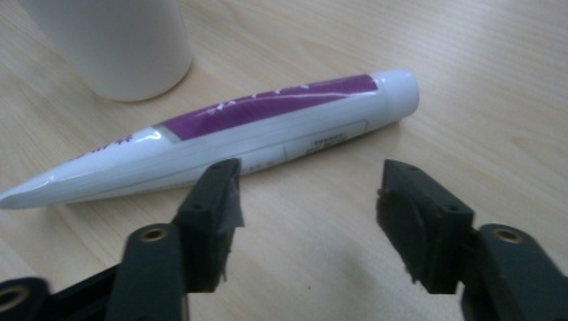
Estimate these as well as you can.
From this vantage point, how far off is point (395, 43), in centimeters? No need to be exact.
20 cm
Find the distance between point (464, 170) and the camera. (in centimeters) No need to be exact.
15 cm
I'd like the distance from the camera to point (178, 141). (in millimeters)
132 mm
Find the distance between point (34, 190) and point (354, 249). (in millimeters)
141 mm
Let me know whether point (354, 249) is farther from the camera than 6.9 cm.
yes
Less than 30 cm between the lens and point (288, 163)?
yes
